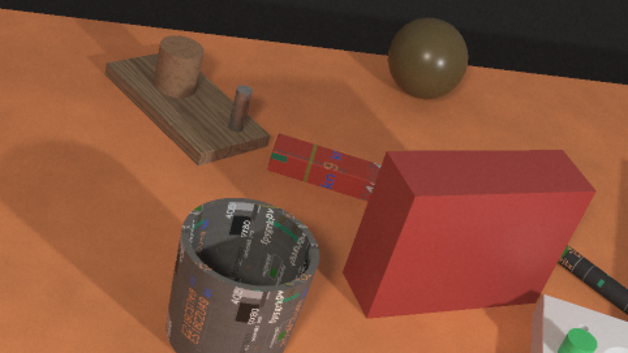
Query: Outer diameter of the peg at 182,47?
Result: 27mm
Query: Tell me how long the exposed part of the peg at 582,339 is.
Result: 13mm
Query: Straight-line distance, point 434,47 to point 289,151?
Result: 147mm
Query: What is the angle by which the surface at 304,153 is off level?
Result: 1°
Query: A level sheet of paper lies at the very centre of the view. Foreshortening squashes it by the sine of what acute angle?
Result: 35°
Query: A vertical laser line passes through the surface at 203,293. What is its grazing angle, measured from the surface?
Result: 1°
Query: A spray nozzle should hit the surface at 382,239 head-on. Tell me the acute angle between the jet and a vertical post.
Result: 90°
